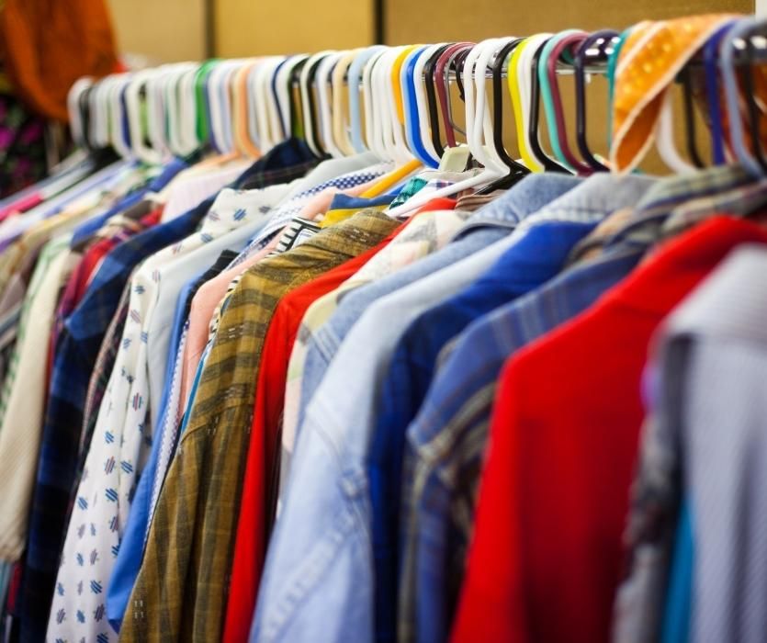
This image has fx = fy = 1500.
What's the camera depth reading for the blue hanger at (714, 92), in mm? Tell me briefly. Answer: The camera is separated from the blue hanger at (714, 92) by 968 millimeters.
